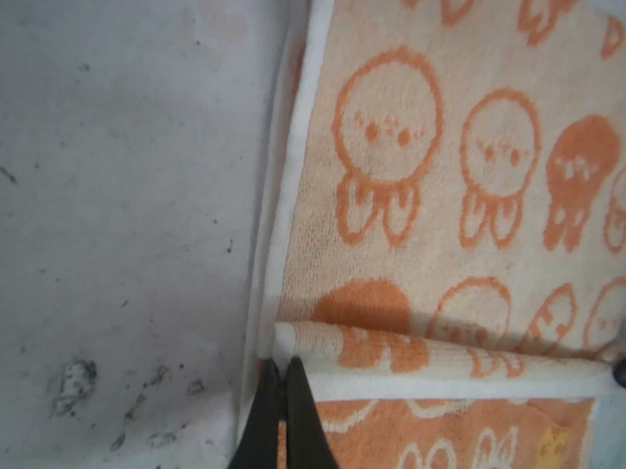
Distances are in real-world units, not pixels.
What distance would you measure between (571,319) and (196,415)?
20.2 centimetres

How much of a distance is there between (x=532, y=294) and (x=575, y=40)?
4.36 inches

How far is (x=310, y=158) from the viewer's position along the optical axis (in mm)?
89

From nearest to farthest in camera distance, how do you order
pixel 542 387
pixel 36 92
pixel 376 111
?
pixel 36 92, pixel 376 111, pixel 542 387

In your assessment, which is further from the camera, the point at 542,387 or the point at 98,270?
the point at 542,387

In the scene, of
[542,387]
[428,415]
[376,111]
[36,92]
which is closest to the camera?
[36,92]

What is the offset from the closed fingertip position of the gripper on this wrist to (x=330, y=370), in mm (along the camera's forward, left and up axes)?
(5, -17, 1)

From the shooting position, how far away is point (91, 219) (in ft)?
0.230

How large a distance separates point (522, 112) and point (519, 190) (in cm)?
3.1

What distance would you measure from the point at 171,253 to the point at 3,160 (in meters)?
0.048

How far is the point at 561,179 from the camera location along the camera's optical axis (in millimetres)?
143

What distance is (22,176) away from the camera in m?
0.062

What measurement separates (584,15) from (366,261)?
0.478 feet

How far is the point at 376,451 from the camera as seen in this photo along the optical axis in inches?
4.94

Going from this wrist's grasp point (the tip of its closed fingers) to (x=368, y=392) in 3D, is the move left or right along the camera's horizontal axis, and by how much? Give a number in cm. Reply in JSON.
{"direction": "right", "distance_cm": 3.3}

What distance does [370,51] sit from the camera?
0.089 meters

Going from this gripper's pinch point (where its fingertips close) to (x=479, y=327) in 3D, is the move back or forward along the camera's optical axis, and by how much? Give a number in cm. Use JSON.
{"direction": "forward", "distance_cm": 4.1}

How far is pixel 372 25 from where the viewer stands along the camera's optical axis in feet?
0.289

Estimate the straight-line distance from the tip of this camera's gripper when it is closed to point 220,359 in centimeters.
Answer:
2.3

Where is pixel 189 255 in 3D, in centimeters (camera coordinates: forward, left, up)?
(8.3, 4.1, -0.6)

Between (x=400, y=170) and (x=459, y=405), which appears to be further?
(x=459, y=405)

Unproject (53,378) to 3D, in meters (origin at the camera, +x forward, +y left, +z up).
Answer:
(0.072, 0.078, -0.041)

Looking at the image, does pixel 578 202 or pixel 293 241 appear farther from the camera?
pixel 578 202

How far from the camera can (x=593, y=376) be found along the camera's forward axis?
18.1 centimetres

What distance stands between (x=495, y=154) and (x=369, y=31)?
0.239 ft

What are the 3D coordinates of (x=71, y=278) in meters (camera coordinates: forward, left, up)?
(0.070, 0.071, -0.012)

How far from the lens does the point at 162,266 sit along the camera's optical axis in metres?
0.080
